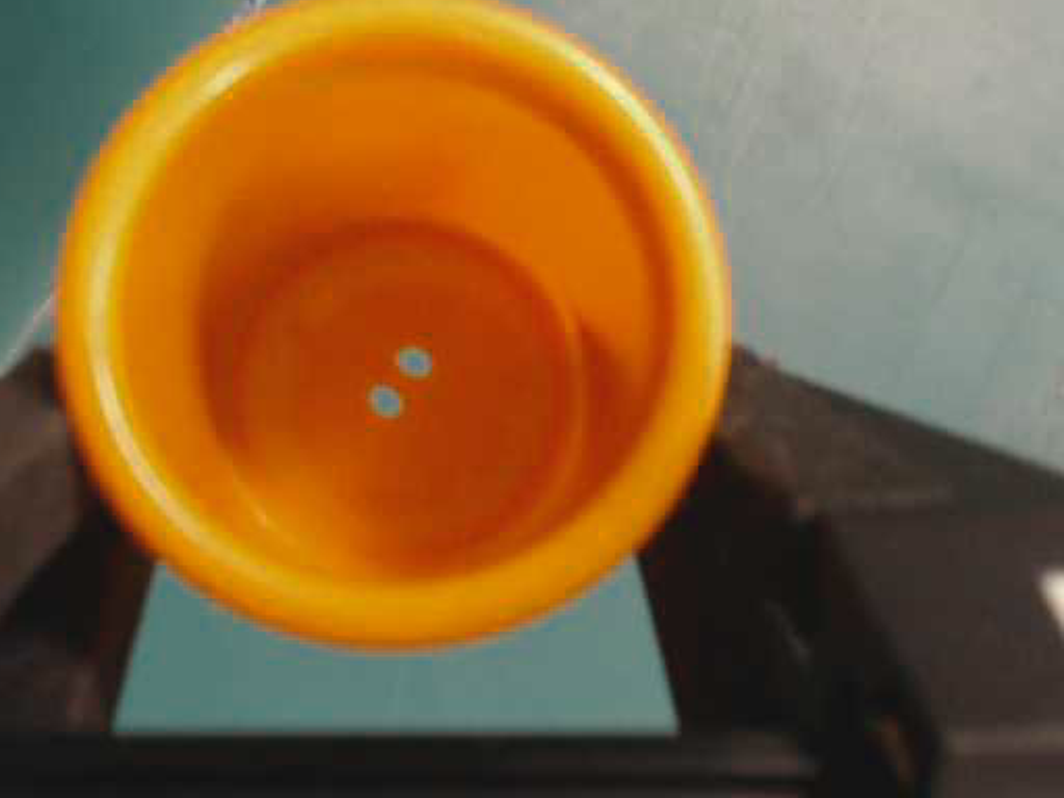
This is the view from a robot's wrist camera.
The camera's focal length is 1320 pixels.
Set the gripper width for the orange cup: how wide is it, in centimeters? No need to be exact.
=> Just about 6cm.
